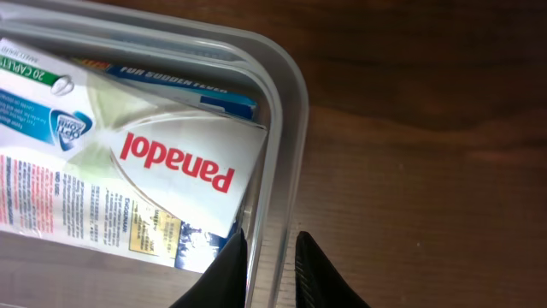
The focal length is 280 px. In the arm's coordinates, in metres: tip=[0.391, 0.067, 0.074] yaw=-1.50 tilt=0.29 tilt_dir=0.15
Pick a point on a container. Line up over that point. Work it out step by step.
Container: pixel (55, 275)
Going straight down, the gripper lands at: (274, 188)
Gap right in the picture ≈ -0.158 m
Gap up in the picture ≈ -0.069 m
Picture right, in the arm's axes = (cos(yaw), sin(yaw)) = (cos(-1.50), sin(-1.50)) = (0.071, -0.997)
Picture up, in the arm's axes = (-sin(yaw), cos(yaw)) = (0.997, 0.071)
Move = gap right · picture right + gap up · picture up = -0.158 · (0.071, -0.997) + (-0.069) · (0.997, 0.071) = (-0.080, 0.153) m
Goal = tip + move = (0.391, 0.067) + (-0.080, 0.153) = (0.311, 0.220) m
Length of the move = √((-0.080)² + 0.153²) = 0.173 m
Already lined up (within 0.02 m)? 0.173 ≥ 0.02, so no
